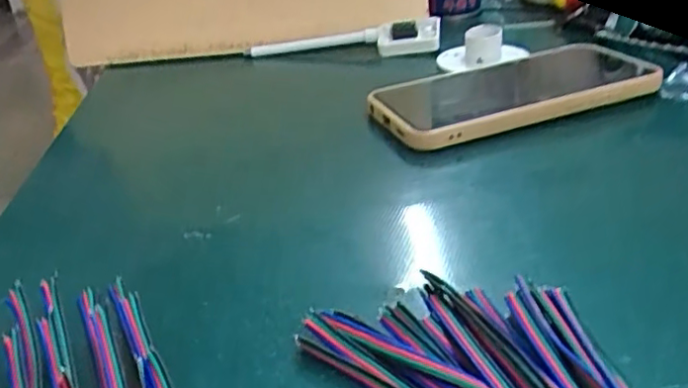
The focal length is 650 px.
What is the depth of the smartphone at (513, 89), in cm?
36.7
